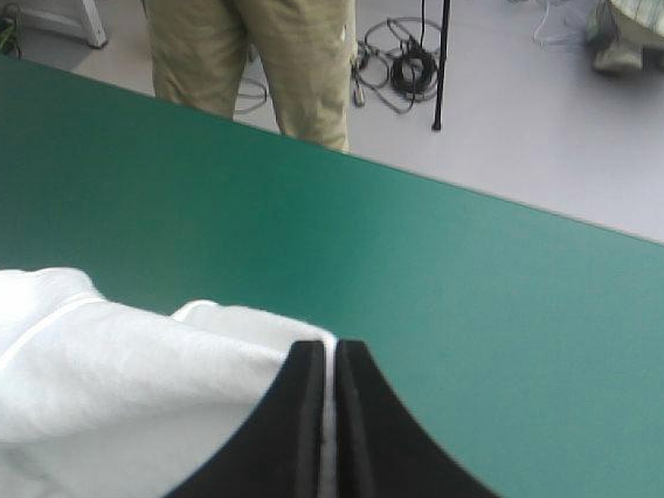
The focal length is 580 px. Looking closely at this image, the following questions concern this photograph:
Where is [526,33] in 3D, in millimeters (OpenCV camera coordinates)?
(746, -828, 2220)

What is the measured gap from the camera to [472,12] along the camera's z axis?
2.32 metres

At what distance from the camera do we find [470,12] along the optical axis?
7.616 ft

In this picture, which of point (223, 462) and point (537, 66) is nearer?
point (223, 462)

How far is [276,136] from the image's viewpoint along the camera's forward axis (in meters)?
0.72

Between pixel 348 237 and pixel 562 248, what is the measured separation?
22.2 centimetres

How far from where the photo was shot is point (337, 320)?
559 mm

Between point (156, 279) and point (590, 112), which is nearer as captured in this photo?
point (156, 279)

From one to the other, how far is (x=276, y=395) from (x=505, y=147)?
73.67 inches

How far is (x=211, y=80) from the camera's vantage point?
972 millimetres

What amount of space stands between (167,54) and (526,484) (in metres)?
0.81

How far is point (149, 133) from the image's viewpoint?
72.4 centimetres

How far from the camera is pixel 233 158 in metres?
0.70

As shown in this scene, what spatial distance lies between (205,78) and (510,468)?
763 mm

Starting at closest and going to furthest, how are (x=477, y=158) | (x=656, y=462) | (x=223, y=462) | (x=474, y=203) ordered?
(x=223, y=462), (x=656, y=462), (x=474, y=203), (x=477, y=158)

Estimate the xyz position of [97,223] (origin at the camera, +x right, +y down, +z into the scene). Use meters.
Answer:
(-0.258, -0.028, 0.635)

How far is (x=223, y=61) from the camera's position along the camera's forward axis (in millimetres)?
953

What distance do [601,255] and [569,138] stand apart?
1.39 m

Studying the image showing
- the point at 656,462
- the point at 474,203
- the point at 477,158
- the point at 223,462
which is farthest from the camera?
the point at 477,158

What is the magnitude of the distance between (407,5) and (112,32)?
123.5cm

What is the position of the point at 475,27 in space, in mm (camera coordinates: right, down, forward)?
(560, -868, 2257)

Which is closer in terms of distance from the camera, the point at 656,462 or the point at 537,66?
the point at 656,462

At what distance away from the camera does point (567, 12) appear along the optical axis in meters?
2.31
